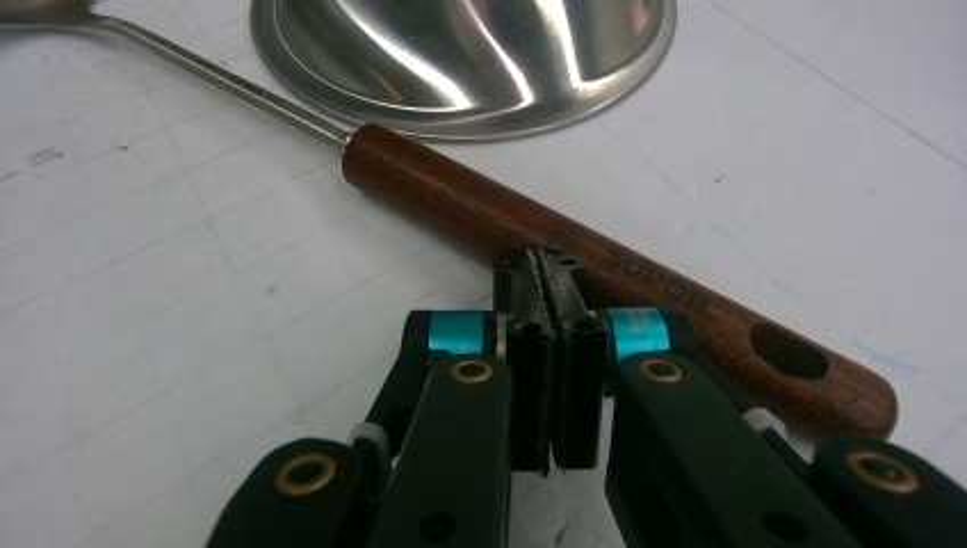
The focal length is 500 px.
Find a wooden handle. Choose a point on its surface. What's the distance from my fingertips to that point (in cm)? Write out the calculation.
Where the fingertips would meet: pixel (521, 302), depth ~ 11.2 cm
Wooden handle: pixel (605, 275), depth ~ 9.2 cm
Ahead = object depth - fingertip depth = 9.2 - 11.2 = -2.0 cm
Right of the fingertips ~ 1.4 cm
Down from the fingertips ~ -0.6 cm
Total distance = sqrt(ahead**2 + right**2 + down**2) = sqrt((-2.0)**2 + 1.4**2 + (-0.6)**2) = 2.5 cm
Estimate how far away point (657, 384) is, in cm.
6.3
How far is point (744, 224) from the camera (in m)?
0.125
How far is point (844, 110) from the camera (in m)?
0.146
